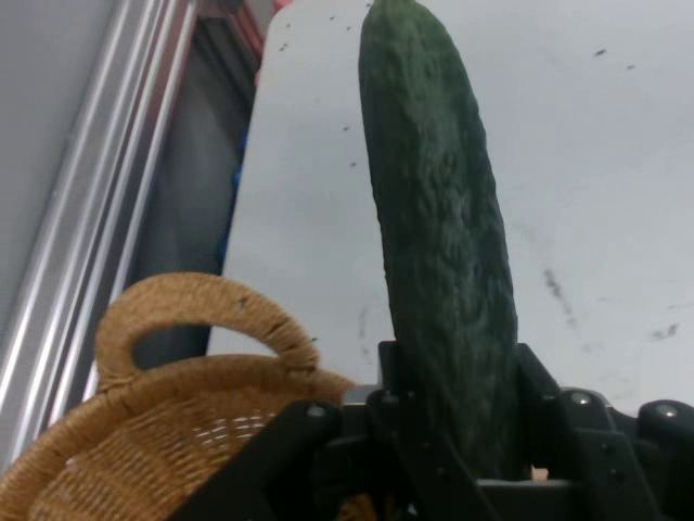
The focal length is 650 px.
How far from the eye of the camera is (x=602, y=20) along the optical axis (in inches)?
17.26

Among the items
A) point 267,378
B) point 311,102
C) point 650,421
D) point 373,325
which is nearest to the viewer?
point 650,421

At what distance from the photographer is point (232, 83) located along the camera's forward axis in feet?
2.559

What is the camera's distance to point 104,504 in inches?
11.90

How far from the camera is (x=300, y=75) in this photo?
48.9cm

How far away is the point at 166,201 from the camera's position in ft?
2.142

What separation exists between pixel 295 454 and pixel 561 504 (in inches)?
1.78

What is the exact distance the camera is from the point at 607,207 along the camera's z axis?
377mm

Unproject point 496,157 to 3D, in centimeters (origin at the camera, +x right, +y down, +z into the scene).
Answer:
(9.3, -6.4, 41.3)

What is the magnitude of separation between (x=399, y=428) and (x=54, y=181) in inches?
18.68

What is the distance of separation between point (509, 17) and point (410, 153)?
35.8 cm

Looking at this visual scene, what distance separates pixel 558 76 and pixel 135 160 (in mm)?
331

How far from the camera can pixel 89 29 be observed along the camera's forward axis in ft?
1.878

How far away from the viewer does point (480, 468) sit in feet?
0.465

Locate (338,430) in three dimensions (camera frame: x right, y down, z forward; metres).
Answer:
(-0.002, 0.034, 0.132)

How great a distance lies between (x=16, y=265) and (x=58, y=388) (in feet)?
0.337

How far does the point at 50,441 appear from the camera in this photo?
0.284 metres

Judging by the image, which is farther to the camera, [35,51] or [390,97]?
[35,51]

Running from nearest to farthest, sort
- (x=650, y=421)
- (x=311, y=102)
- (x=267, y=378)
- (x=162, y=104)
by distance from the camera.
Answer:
(x=650, y=421) → (x=267, y=378) → (x=311, y=102) → (x=162, y=104)

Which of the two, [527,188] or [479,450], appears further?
[527,188]

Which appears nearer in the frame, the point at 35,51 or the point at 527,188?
the point at 527,188

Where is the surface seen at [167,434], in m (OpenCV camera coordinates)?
(-0.083, 0.081, 0.304)

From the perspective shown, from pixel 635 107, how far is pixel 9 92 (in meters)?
0.433
